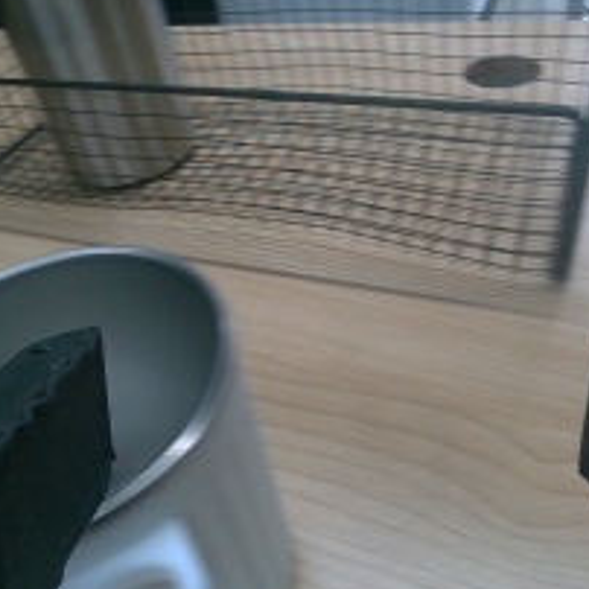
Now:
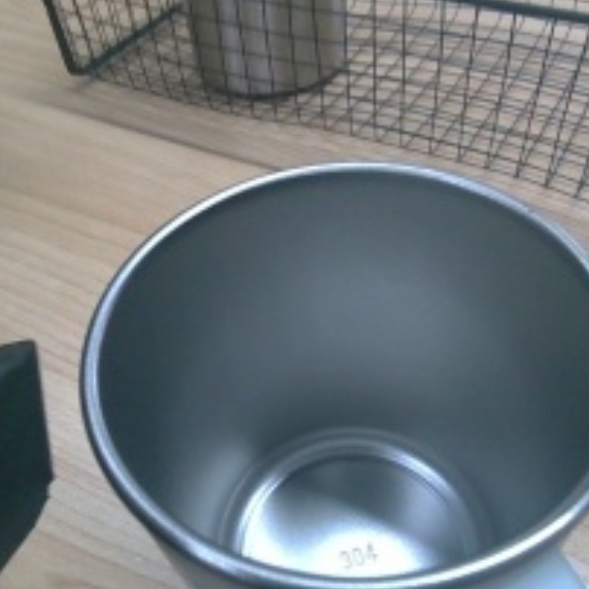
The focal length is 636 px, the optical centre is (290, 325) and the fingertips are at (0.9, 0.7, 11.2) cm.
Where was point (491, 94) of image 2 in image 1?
[313, 164]
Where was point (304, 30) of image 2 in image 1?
[151, 132]
